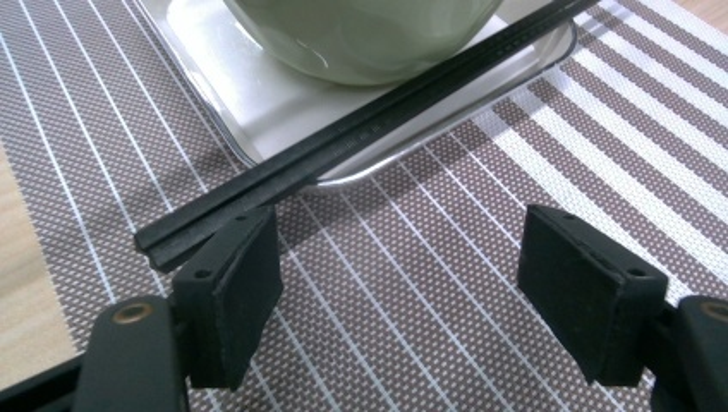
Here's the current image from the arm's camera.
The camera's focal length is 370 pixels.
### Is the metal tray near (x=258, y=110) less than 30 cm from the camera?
Yes.

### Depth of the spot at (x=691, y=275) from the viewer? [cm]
12.4 cm or so.

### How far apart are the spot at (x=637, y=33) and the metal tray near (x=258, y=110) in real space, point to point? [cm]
About 18.9 cm, straight-line.

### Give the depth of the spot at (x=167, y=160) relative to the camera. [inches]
It's roughly 5.3 in from the lens.

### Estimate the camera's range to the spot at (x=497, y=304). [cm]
Depth: 11.6 cm.

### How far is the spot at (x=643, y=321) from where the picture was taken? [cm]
Somewhere near 6.6 cm.

